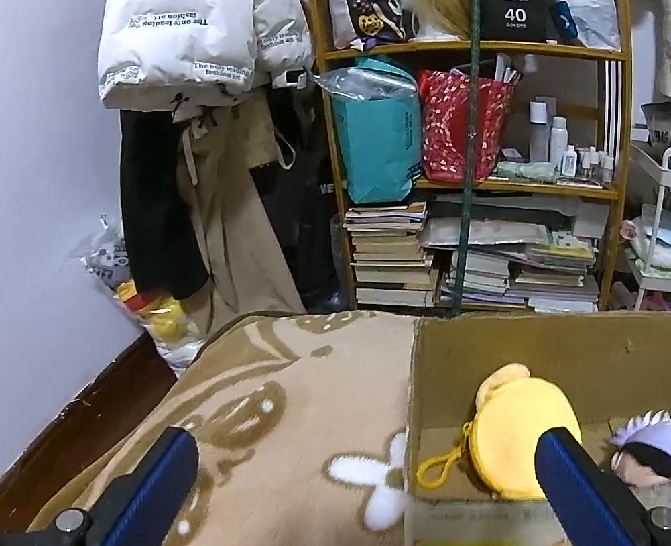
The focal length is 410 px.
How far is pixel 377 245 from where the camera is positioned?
100.9 centimetres

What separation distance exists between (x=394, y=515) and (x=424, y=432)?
3.09 inches

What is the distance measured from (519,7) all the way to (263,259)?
0.846m

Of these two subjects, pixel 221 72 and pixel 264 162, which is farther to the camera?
pixel 264 162

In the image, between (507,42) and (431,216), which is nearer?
(507,42)

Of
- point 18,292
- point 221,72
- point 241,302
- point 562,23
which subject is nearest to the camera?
point 221,72

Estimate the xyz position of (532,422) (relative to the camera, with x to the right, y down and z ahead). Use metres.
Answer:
(0.128, 0.096, 0.234)

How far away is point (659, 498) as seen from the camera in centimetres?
12.5

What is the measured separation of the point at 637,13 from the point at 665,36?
0.121m

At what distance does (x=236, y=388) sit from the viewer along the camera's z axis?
41.1 cm

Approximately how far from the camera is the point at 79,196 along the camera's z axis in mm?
924

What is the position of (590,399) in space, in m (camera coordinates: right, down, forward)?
(0.201, 0.097, 0.271)

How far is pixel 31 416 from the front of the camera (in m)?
0.826

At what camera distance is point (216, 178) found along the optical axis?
3.049ft

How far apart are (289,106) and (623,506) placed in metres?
1.132

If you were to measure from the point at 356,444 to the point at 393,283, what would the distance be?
76.7 centimetres

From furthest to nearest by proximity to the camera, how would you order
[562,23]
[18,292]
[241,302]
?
[241,302]
[18,292]
[562,23]

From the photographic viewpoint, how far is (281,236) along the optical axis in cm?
108.9

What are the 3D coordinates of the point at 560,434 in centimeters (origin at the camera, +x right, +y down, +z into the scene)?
(5.9, 4.2, 9.1)

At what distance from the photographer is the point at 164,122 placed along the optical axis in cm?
81.0

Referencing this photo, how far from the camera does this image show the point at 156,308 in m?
0.992

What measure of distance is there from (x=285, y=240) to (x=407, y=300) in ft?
1.178
